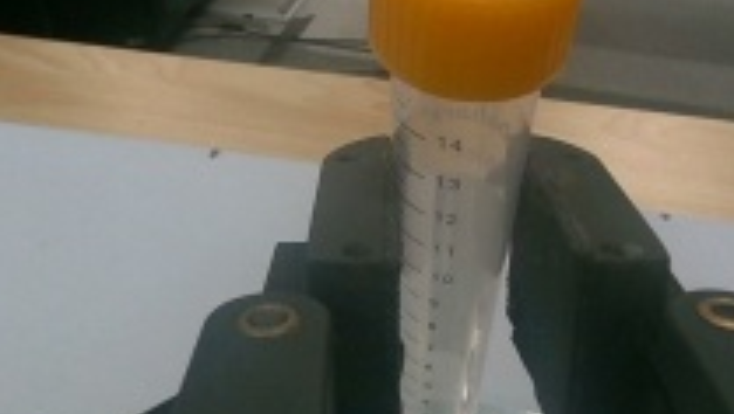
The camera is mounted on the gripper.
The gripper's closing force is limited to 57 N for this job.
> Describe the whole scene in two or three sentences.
A capped, translucent tube with printed graduation marks stands upright between two dark gripper jaws. Behind it are a pale, flat surface and a strip of light wood. The area beyond the wood is dark and grey and hard to make out.
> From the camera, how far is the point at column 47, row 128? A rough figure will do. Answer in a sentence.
The camera is 37 centimetres from the point at column 47, row 128.
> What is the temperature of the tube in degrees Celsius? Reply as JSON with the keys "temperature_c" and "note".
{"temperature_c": null, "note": "The temperature can't be told from the photo."}
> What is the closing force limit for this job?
57 N
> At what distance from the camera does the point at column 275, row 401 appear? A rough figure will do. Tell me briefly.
Close to 6 centimetres.
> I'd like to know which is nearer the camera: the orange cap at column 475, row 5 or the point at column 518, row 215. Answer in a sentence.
The orange cap at column 475, row 5 sits closer.
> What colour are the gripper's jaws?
Dark grey to black
